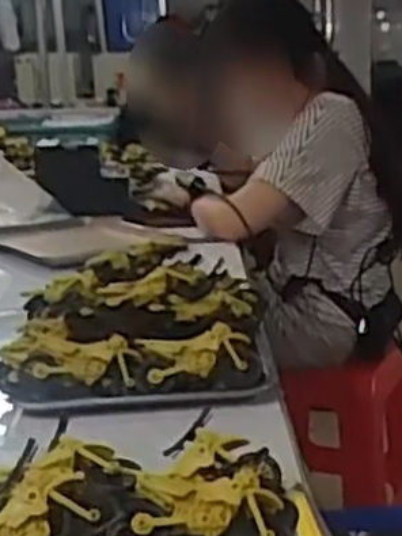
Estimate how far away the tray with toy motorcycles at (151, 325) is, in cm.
98.1
